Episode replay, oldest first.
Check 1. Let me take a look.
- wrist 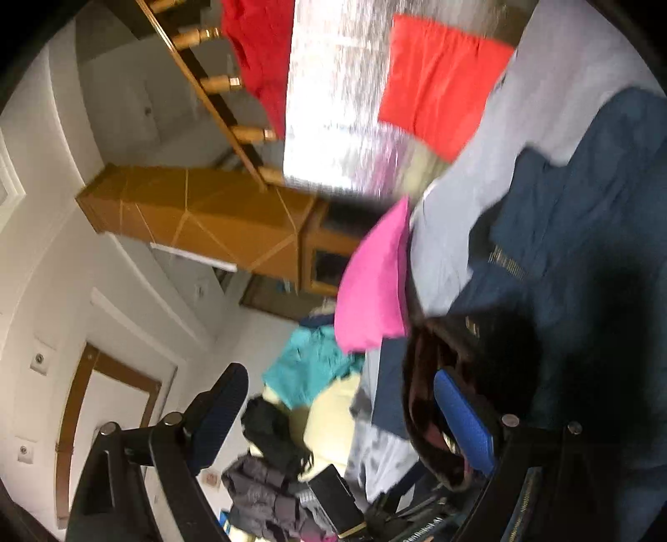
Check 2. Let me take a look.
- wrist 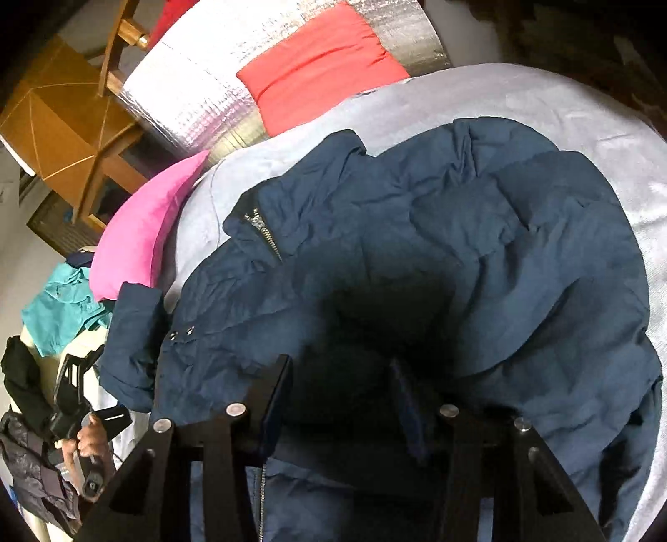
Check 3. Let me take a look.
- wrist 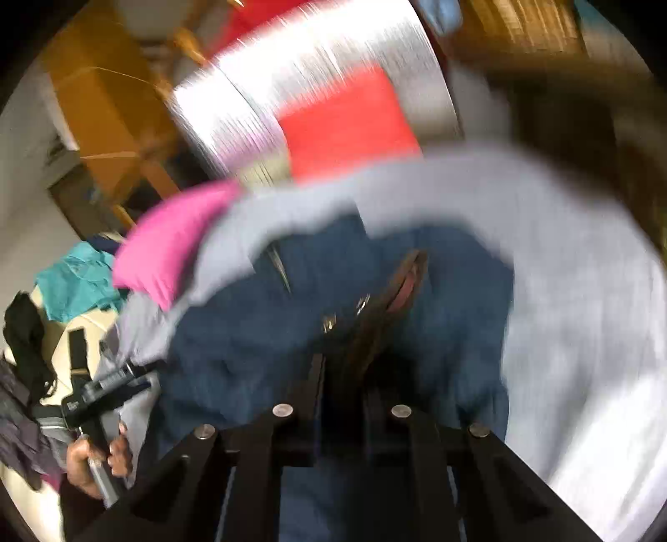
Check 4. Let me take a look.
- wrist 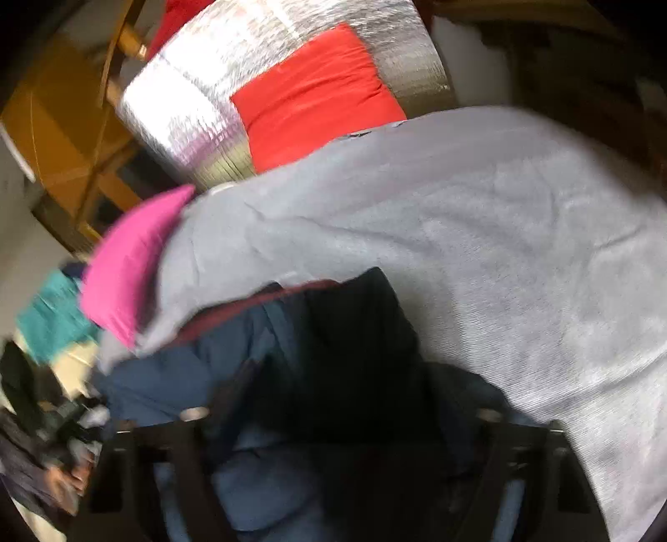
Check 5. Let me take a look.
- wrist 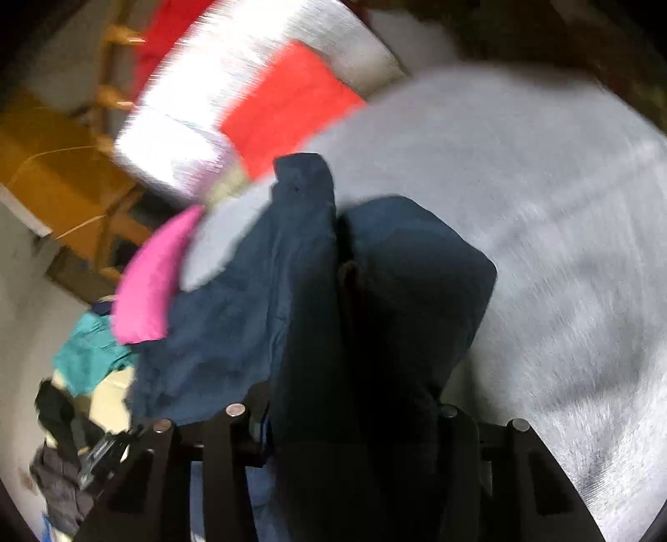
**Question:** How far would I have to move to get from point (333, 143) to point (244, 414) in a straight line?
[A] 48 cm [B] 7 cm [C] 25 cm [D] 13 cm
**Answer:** A

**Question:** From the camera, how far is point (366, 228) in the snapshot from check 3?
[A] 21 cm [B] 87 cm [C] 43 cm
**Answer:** C

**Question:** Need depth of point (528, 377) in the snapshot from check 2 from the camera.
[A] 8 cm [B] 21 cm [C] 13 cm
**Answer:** A

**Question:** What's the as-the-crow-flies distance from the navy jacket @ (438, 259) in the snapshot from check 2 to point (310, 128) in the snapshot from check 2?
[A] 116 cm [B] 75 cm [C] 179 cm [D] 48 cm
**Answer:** D

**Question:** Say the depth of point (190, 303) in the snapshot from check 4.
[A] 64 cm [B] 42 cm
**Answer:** B

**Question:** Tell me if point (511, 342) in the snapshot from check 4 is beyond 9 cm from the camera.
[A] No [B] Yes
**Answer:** B

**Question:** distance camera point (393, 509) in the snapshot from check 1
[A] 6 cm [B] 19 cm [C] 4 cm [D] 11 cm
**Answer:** B

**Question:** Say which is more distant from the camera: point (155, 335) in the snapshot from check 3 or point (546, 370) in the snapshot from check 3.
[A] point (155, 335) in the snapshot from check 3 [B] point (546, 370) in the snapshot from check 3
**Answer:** A

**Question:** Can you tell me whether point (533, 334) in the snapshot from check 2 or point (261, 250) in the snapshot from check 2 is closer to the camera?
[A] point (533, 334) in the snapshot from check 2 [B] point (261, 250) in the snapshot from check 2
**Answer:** A

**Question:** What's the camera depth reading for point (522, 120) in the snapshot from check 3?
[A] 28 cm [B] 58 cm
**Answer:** B

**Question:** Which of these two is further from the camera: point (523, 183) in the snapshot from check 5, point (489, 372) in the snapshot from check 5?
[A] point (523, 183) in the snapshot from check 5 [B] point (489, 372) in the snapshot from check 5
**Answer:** A

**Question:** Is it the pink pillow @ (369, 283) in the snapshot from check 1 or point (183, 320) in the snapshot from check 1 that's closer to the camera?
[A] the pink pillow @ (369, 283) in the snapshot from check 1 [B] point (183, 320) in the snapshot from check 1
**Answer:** A

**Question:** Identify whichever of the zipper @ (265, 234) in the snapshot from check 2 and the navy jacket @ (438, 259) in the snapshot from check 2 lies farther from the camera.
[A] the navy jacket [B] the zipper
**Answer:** B

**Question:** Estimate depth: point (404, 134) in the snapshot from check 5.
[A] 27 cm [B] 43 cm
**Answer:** A

